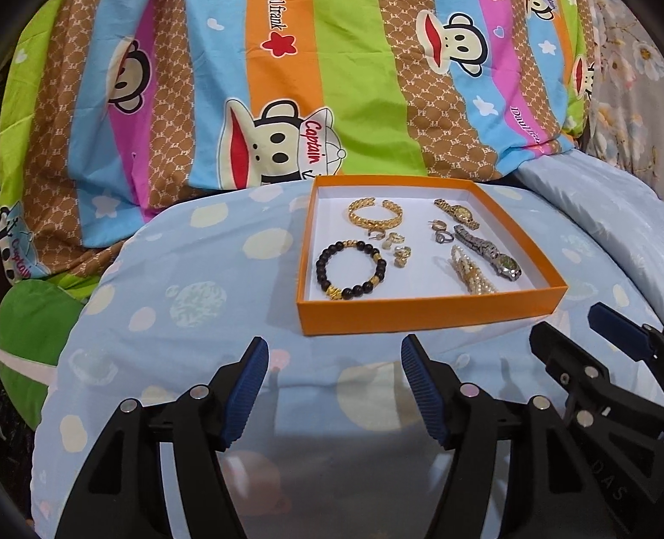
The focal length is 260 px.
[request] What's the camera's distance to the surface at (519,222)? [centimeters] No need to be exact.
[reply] I'd estimate 28 centimeters.
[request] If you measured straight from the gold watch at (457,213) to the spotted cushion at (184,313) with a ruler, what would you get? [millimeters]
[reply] Looks like 297 millimeters.
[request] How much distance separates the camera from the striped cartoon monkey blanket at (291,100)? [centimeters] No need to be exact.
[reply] The striped cartoon monkey blanket at (291,100) sits about 38 centimeters away.
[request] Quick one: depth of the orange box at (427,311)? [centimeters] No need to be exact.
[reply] Somewhere near 16 centimeters.
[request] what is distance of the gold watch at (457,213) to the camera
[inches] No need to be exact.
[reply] Roughly 11 inches from the viewpoint.
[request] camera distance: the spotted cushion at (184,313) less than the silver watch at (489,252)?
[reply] Yes.
